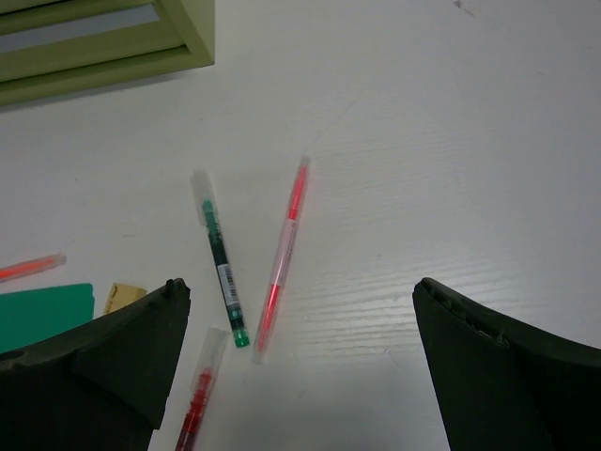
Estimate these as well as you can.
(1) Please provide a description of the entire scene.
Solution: A pale, smooth surface holds a green pen and several reddish pens, most of them towards the left side. A flat green item and a small tan object lie at the left, and part of an olive-green box-like object is visible in the upper left corner. Two black gripper fingers extend into view from the lower left and lower right.
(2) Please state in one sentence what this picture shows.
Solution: The picture shows several pens lying on a pale surface, with two black gripper fingers visible at the lower edge.
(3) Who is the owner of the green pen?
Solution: The photo cannot tell.
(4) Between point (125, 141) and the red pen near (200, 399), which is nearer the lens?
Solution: red pen near (200, 399)
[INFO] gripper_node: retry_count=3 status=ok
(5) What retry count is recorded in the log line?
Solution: The recorded retry count is 3.
